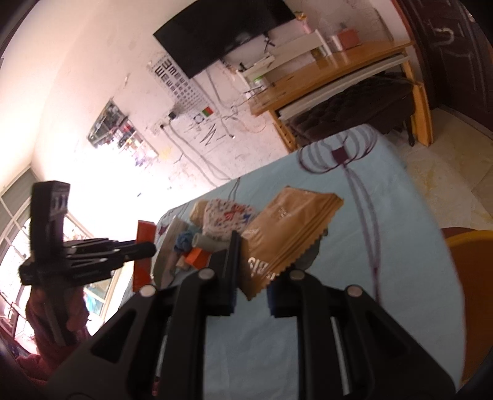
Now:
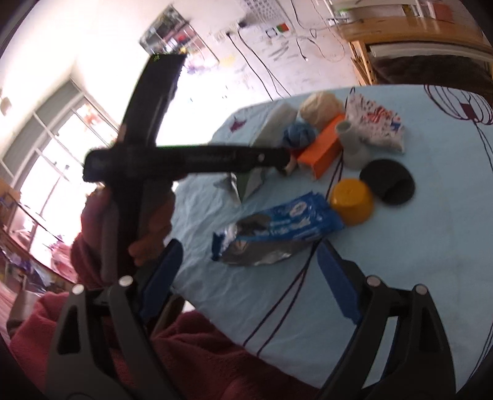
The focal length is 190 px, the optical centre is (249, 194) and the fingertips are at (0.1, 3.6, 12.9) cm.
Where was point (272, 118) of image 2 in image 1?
[169, 229]
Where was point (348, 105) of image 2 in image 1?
[205, 214]
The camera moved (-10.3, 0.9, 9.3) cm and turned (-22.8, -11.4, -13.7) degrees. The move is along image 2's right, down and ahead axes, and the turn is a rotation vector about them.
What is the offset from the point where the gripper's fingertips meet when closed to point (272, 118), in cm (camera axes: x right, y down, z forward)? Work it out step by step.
In image 1: (169, 229)
Lens distortion: too large to triangulate
Depth ≈ 21.9 cm
Right of the camera ≈ 2.8 cm
Down from the camera ≈ -9.3 cm
Offset = (right, down, depth) - fingertips = (2.8, -9.3, 21.9) - (0.1, 3.6, 12.9) = (2.7, -12.9, 9.0) cm
Between the fingers? no
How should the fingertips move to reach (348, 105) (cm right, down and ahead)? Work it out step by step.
In image 1: (205, 214)
Lens distortion: too large to triangulate
Depth ≈ 17.3 cm
Right of the camera ≈ 11.0 cm
Down from the camera ≈ -9.8 cm
Offset = (right, down, depth) - fingertips = (11.0, -9.8, 17.3) - (0.1, 3.6, 12.9) = (10.9, -13.4, 4.4) cm
Between the fingers? no
